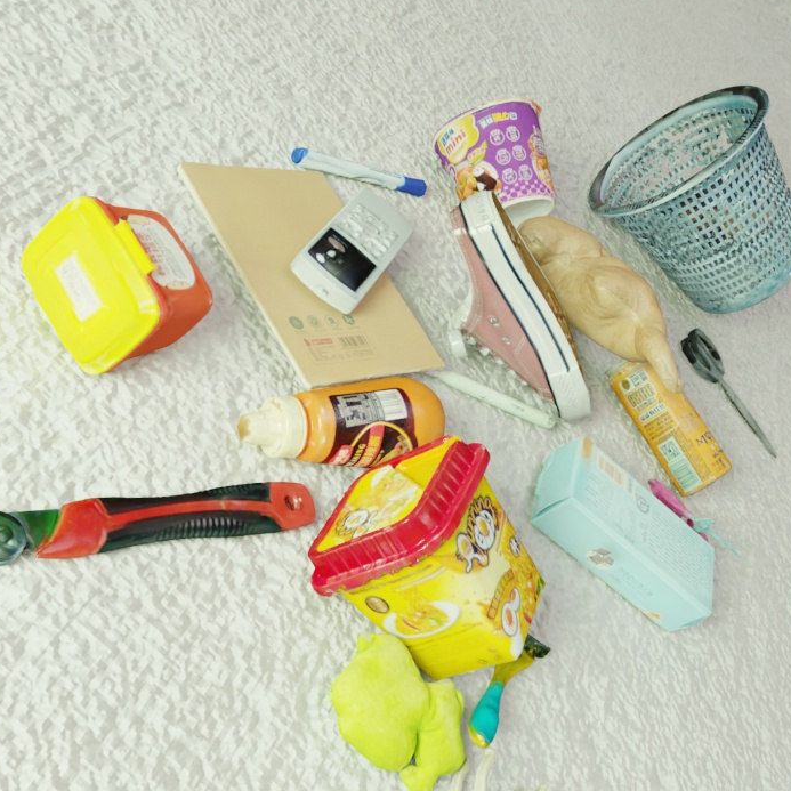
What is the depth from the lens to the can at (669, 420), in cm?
102.0
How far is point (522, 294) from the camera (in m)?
0.846
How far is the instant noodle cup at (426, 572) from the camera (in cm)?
67.7
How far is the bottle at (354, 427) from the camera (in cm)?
71.3
